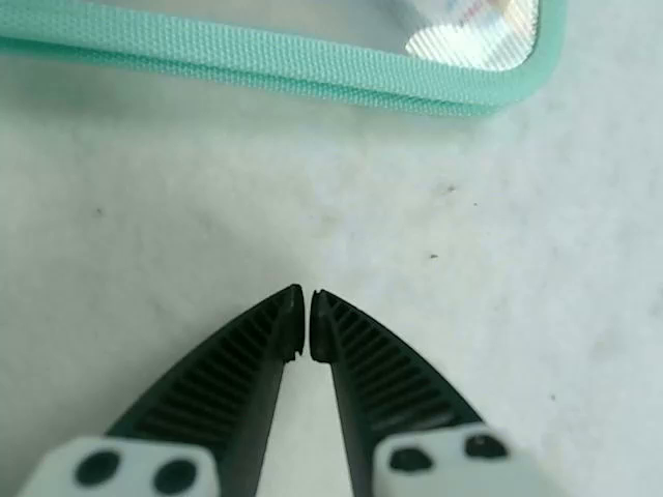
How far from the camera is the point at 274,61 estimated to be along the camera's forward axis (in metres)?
0.142

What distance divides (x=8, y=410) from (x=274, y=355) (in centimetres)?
9.2

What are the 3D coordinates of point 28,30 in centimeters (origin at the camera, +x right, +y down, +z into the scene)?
(-8.9, -6.2, 13.2)

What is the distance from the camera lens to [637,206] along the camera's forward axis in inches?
6.58

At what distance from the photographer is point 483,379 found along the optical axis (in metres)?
0.161

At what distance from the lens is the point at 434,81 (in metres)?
0.150

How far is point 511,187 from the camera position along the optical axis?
163mm

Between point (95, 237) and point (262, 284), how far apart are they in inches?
2.11

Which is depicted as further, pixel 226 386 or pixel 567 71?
pixel 567 71

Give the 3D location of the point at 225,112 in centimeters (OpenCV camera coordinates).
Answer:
(-3.8, -4.5, 15.4)

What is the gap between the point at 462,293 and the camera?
6.30 inches

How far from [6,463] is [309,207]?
121 mm

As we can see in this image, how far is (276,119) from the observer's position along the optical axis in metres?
0.156

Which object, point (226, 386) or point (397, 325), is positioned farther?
point (397, 325)

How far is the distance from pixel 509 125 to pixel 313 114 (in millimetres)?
68

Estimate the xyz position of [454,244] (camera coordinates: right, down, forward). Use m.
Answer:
(0.039, -0.001, 0.160)

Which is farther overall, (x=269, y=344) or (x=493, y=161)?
(x=493, y=161)

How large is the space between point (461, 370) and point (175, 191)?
113 mm

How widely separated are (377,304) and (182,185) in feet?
0.246

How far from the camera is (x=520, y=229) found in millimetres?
163

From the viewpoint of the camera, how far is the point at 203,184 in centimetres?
15.2
